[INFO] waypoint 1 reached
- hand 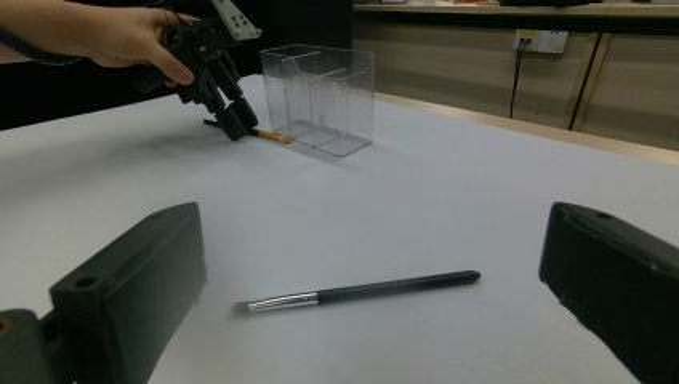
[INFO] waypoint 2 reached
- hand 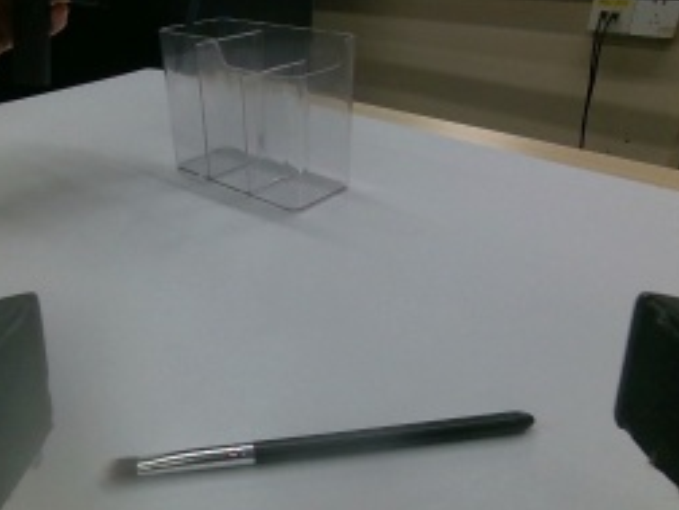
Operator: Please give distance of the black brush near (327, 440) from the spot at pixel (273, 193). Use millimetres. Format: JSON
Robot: {"value_mm": 204}
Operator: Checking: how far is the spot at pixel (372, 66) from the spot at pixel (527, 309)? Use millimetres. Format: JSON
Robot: {"value_mm": 1579}
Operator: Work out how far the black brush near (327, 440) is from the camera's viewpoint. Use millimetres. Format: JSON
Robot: {"value_mm": 206}
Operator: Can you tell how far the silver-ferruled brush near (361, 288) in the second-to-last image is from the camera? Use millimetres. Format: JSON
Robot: {"value_mm": 210}
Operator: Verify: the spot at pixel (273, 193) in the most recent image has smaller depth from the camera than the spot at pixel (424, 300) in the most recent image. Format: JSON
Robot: {"value": false}
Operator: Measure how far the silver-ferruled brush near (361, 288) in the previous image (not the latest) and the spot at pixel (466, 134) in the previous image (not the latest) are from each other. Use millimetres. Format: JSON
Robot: {"value_mm": 285}
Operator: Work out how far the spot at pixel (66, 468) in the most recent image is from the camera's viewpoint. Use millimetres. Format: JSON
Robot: {"value_mm": 195}
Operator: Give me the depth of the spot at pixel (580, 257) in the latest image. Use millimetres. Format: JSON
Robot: {"value_mm": 335}
